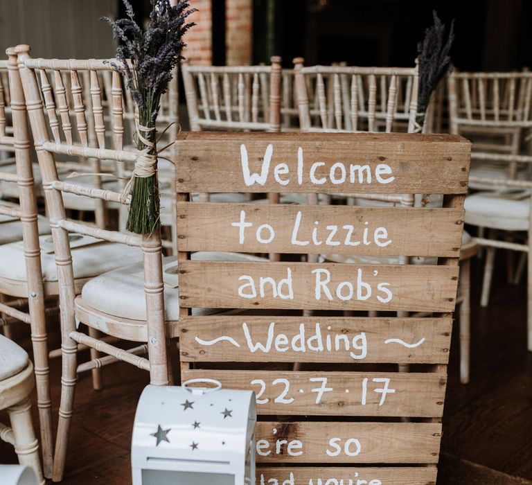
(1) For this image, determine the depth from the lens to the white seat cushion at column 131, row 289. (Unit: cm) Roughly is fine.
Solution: 214 cm
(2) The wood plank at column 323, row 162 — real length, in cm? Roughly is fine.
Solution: 58 cm
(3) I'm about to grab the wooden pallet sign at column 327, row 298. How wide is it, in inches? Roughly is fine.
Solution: 23 in
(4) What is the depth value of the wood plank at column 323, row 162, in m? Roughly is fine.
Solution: 1.86 m
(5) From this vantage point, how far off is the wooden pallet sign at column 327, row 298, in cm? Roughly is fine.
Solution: 192 cm
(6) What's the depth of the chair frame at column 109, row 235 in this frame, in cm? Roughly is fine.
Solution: 207 cm
